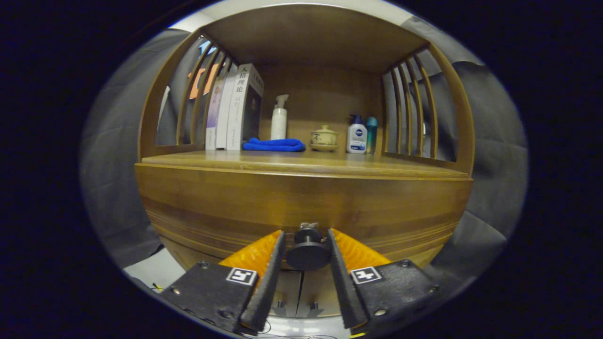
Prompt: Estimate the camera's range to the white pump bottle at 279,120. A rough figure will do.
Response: 16 inches

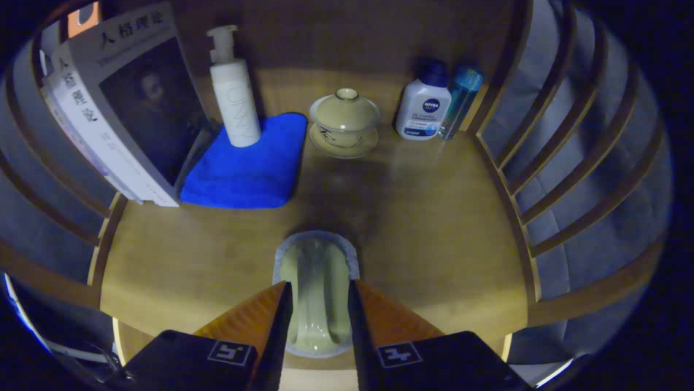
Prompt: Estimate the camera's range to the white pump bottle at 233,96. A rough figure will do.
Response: 9 inches

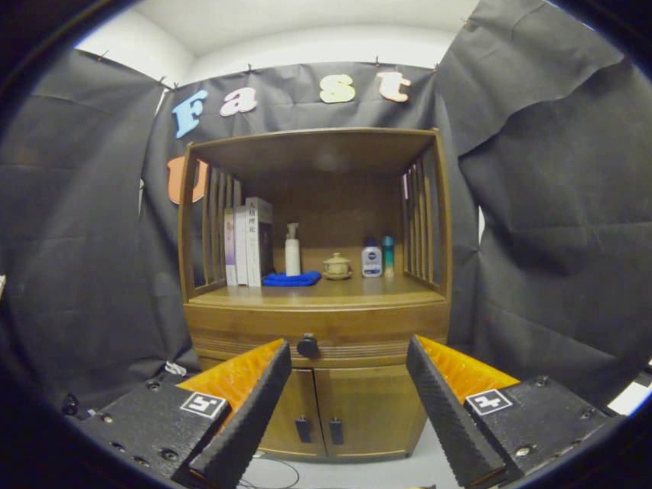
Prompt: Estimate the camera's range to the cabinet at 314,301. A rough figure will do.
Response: 19 inches

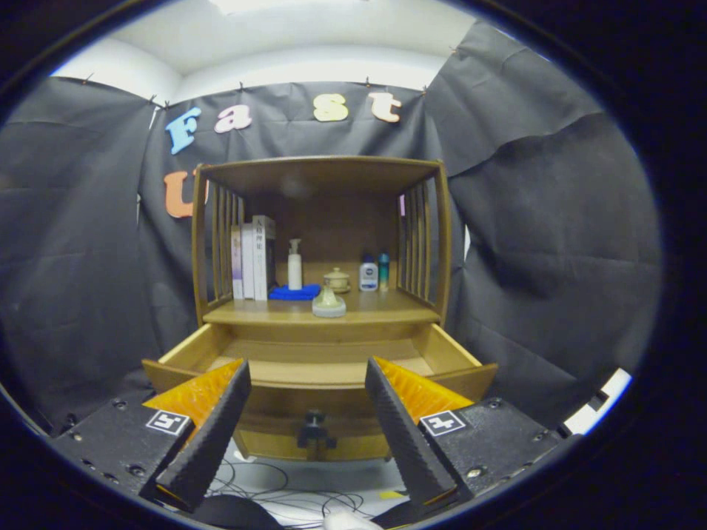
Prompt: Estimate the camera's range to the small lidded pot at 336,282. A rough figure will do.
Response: 29 inches

